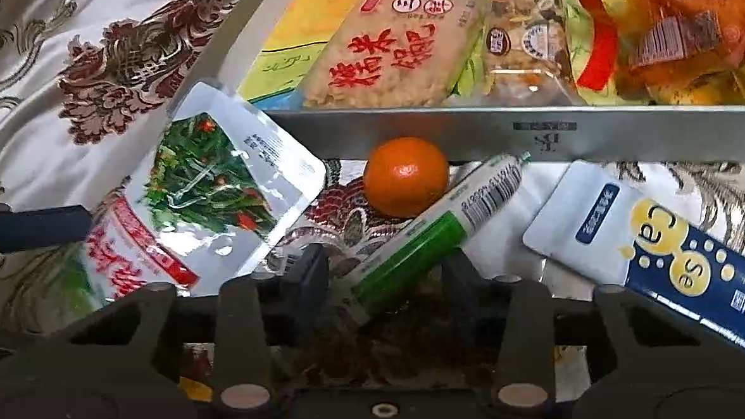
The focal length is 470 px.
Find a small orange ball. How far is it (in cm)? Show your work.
Location: (406, 179)
Opposite edges: (363, 177), (448, 177)
Size in pixels = 448 - 363 = 85 px
Actual size ~ 3.2 cm
Distance = focal length * actual size / size in pixels = 470 * 3.2 / 85 = 17.7 cm
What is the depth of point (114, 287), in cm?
16.7
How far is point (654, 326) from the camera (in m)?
0.072
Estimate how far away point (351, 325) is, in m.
0.153
